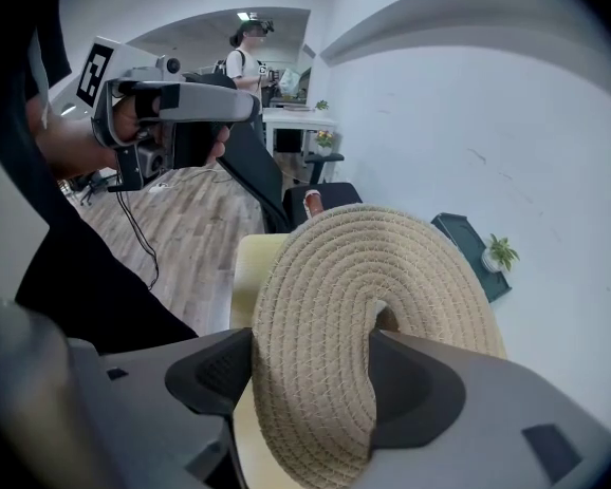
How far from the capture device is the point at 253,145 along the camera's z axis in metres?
0.587

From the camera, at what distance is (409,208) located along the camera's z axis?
595 mm

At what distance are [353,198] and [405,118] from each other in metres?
0.510

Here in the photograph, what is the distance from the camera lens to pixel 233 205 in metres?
1.499

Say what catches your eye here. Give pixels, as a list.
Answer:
- disc (359,286)

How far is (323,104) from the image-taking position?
1.146 meters

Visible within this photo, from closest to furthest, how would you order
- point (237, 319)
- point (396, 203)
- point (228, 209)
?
point (237, 319)
point (396, 203)
point (228, 209)

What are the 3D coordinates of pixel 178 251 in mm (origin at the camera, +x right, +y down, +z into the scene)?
(-1029, 51, 1122)

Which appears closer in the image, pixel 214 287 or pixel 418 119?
pixel 418 119

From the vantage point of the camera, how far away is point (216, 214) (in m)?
1.402

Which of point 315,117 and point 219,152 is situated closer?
point 219,152

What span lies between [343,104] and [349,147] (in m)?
0.479

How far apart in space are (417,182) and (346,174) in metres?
0.744

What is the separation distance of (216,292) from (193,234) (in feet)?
1.983

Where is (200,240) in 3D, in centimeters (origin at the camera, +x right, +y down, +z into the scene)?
(-86.8, -4.1, 121.1)

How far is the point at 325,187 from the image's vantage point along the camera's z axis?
976 mm

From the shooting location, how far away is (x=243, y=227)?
1.331 meters

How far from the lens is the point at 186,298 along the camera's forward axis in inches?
35.84
